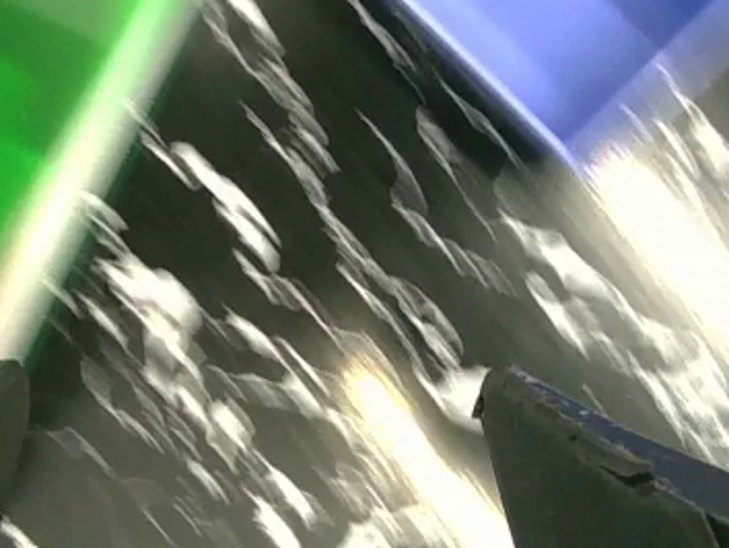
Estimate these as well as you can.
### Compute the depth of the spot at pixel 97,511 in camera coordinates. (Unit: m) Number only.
0.345

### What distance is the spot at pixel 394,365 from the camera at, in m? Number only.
0.329

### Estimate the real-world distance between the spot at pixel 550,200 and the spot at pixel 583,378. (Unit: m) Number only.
0.069

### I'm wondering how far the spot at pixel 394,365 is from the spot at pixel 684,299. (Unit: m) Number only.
0.111

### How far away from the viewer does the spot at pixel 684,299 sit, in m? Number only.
0.316

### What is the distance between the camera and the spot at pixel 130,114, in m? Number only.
0.337

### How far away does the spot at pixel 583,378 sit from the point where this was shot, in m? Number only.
0.321

